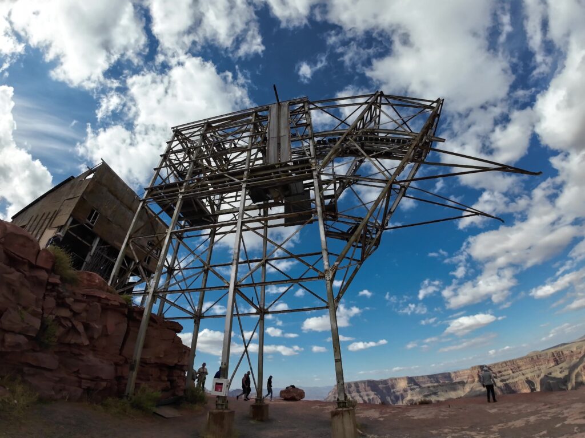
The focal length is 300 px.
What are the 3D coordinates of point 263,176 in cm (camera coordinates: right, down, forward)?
(-132, -194, 1376)

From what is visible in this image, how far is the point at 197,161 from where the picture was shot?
15.7 meters

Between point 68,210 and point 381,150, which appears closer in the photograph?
point 381,150

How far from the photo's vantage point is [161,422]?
9.45 meters

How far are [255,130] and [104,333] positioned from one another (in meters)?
12.0

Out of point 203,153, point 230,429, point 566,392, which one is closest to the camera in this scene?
point 230,429

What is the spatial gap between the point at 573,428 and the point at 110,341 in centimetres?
1334

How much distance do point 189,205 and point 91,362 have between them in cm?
822

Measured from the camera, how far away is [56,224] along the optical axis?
1870cm

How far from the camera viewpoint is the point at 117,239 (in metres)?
22.3

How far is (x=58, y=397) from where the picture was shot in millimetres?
8242

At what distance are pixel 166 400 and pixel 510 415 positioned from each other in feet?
38.8

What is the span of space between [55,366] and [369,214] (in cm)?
1073

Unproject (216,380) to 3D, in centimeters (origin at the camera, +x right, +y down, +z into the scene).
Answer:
(-221, 472, 879)

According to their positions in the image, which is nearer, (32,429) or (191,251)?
(32,429)

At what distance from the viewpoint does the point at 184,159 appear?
669 inches

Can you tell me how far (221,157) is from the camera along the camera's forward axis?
18203 millimetres

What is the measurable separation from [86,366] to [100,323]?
136 centimetres

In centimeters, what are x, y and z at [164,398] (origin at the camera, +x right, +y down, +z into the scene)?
(-499, 700, 1174)

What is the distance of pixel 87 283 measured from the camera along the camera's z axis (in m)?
10.7

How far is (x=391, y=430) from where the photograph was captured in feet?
29.8

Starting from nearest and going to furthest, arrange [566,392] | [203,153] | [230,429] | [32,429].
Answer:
[32,429], [230,429], [566,392], [203,153]

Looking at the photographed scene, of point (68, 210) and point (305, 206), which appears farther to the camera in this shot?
point (68, 210)
